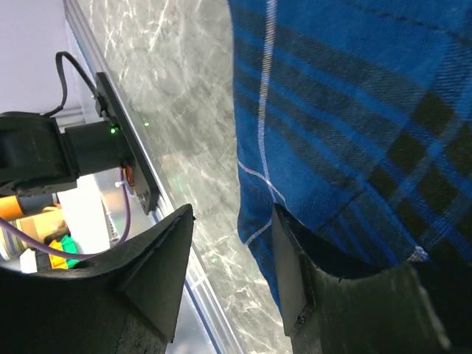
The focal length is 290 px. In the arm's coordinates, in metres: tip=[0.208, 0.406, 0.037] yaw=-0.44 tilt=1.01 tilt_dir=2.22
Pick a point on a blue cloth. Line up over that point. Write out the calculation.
Blue cloth: at (352, 90)
Spot straight below the gripper: (259, 200)
Gap right in the picture ≈ 0.044 m
Gap up in the picture ≈ 0.065 m
Picture right, in the arm's axes = (cos(yaw), sin(yaw)) = (cos(-0.44), sin(-0.44)) = (0.905, -0.426)
Picture up, in the arm's axes = (-sin(yaw), cos(yaw)) = (0.426, 0.905)
Move = gap right × picture right + gap up × picture up = 0.044 × (0.905, -0.426) + 0.065 × (0.426, 0.905) = (0.068, 0.040) m
Target = tip + move = (0.208, 0.406) + (0.068, 0.040) = (0.276, 0.446) m
Distance to move = √(0.068² + 0.040²) = 0.079 m
Lined up to begin with (within 0.02 m)? 0.079 ≥ 0.02, so no
